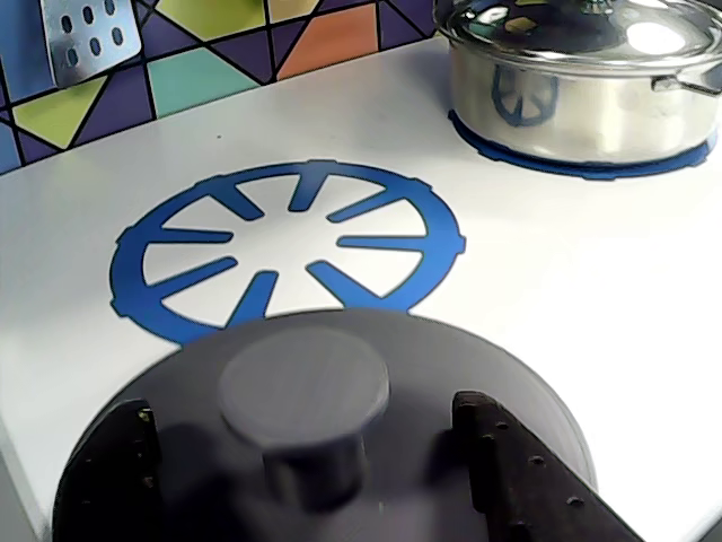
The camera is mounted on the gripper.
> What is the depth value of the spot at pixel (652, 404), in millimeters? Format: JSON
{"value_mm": 139}
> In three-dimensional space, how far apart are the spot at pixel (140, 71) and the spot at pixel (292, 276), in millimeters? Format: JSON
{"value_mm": 151}
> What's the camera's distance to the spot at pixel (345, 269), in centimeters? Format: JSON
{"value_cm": 18.8}
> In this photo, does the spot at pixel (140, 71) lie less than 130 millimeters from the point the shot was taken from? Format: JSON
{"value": false}
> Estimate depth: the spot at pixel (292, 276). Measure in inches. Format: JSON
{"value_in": 7.3}
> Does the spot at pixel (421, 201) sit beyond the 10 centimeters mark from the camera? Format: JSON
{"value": true}
